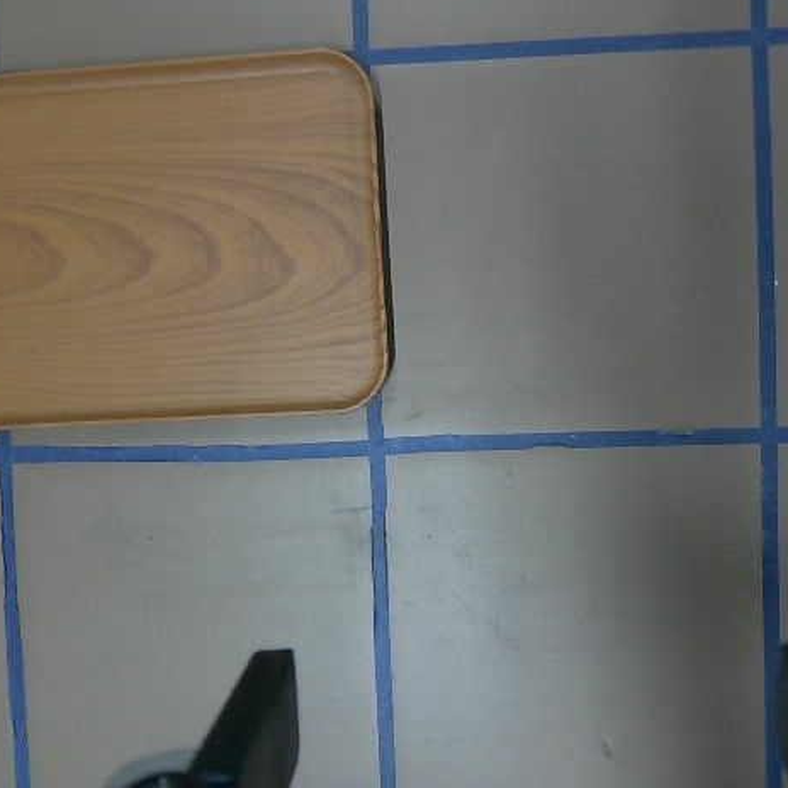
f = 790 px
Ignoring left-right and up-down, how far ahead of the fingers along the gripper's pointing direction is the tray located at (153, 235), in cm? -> 34.6 centimeters
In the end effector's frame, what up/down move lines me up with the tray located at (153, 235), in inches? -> 4.5 inches up
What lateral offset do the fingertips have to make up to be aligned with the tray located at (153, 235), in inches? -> 8.3 inches to the left
